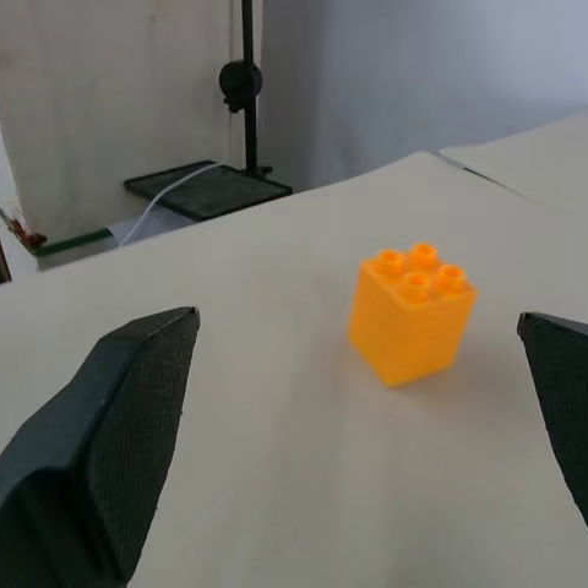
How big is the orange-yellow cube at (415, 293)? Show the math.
True size ≈ 6.0 cm
Opposite edges: (399, 383), (425, 243)
Size in pixels = sqrt((425 - 399)^2 + (383 - 243)^2) = 142 px
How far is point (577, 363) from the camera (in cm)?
8.1
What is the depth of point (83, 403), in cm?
6.3
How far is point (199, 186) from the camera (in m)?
0.797
